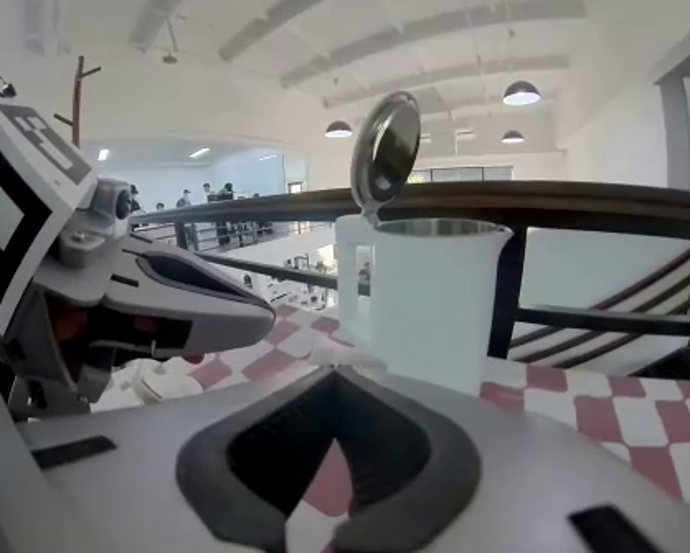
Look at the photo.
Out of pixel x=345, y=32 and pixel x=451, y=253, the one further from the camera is pixel x=345, y=32.
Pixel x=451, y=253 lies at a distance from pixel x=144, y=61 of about 5.0 m.
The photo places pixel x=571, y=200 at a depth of 0.3 m.
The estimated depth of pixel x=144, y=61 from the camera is 2.3 m.
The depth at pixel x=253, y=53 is 3.2 m.
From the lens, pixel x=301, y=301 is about 6.6 m away.
